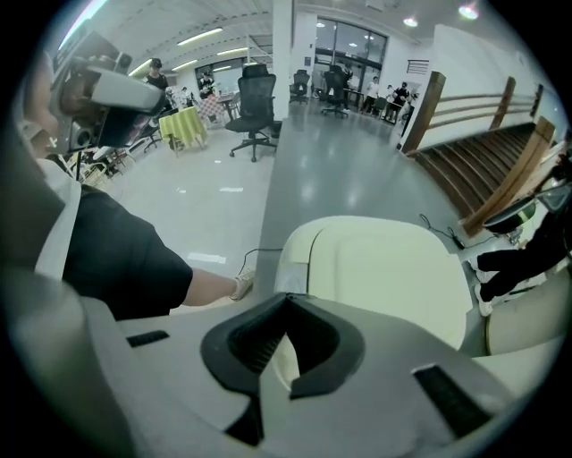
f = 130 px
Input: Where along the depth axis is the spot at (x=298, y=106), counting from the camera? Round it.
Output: 10 ft
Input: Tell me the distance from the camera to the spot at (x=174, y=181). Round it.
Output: 5 ft
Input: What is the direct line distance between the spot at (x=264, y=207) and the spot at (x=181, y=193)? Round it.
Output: 4 ft
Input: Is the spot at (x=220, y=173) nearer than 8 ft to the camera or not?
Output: yes
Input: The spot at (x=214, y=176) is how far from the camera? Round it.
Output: 5 ft
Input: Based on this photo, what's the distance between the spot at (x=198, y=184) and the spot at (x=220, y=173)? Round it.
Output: 1 ft
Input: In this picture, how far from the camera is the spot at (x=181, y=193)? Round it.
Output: 5 ft
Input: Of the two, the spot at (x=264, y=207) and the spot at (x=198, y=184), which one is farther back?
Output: the spot at (x=198, y=184)
